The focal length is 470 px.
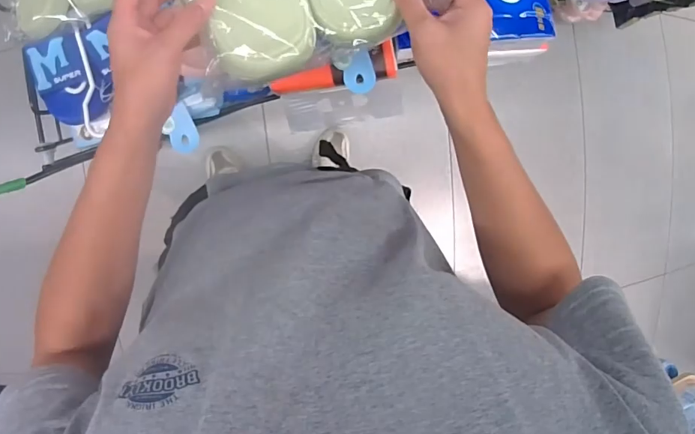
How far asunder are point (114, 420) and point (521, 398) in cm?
21.5

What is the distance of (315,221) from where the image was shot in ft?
1.211

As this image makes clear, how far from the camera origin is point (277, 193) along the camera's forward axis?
0.422 m

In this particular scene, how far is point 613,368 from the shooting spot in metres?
0.252

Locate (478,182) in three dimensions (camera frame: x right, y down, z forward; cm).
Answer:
(11.3, -2.9, 38.9)

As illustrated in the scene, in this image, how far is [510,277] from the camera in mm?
388

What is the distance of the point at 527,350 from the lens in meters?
0.250

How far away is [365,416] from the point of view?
214mm

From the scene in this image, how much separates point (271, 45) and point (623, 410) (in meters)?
0.351

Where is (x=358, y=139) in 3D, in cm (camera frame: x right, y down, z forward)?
(3.7, -24.4, 146.7)

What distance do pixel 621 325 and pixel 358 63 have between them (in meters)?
0.403

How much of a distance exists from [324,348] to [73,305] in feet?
0.671

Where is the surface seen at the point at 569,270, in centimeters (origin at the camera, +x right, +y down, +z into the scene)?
(20.7, 4.8, 39.2)

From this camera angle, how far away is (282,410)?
0.716 ft

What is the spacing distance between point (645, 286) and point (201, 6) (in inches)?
85.94

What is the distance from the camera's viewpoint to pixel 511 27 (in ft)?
1.761

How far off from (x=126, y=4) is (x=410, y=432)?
1.150ft

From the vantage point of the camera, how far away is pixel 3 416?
0.789 ft
